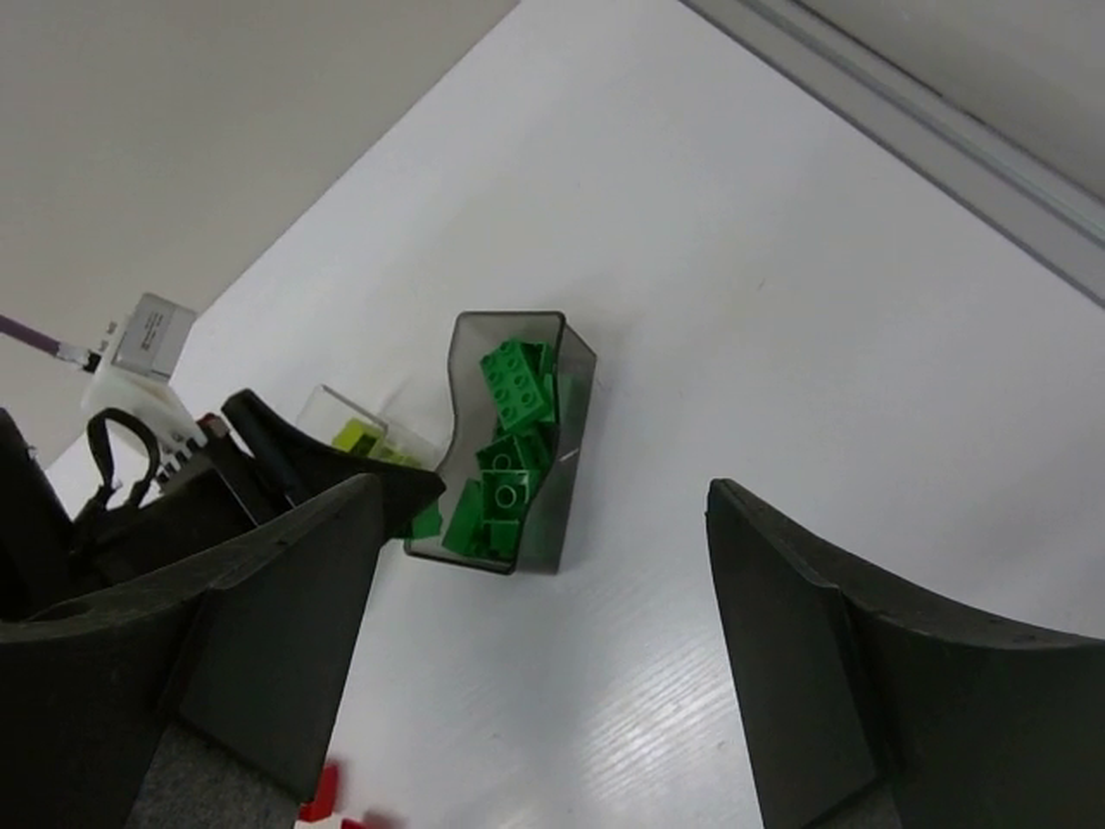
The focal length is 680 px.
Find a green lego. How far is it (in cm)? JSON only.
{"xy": [515, 389], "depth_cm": 43.4}
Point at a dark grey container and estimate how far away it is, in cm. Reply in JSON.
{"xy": [480, 329], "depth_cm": 45.0}
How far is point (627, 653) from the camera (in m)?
0.400
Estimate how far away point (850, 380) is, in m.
0.391
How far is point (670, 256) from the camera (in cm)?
46.4
